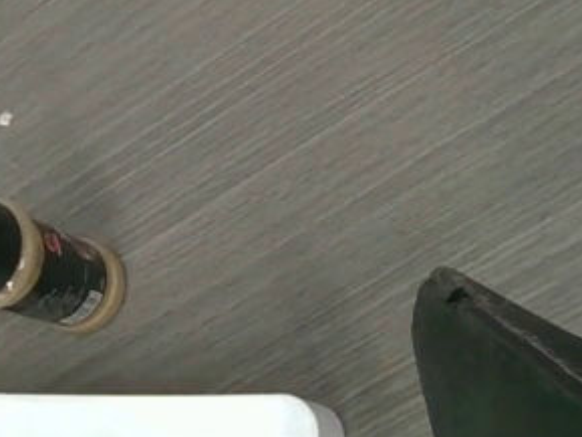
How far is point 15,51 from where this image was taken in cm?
41.3

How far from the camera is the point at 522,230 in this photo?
1.072 ft

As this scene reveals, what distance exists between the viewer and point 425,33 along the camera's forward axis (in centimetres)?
35.5

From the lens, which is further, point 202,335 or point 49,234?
point 202,335

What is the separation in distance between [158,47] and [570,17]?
6.77 inches

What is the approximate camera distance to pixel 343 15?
0.368 meters

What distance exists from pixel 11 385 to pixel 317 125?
0.172 m

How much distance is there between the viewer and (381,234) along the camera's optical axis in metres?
0.340

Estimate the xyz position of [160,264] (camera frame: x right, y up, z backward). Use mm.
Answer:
(-56, -19, -363)

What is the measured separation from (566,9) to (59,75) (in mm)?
222

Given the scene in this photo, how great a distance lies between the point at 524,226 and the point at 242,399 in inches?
4.69

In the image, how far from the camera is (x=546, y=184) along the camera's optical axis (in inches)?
12.93

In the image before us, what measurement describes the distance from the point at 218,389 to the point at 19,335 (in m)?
0.097

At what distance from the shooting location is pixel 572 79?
0.335 m

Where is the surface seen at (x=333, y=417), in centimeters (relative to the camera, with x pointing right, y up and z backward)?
(1.4, -7.1, -31.8)

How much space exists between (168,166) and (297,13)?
0.086 m

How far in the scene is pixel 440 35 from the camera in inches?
13.94

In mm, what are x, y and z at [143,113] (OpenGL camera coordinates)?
(-66, 47, -384)

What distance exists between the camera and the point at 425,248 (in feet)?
1.097
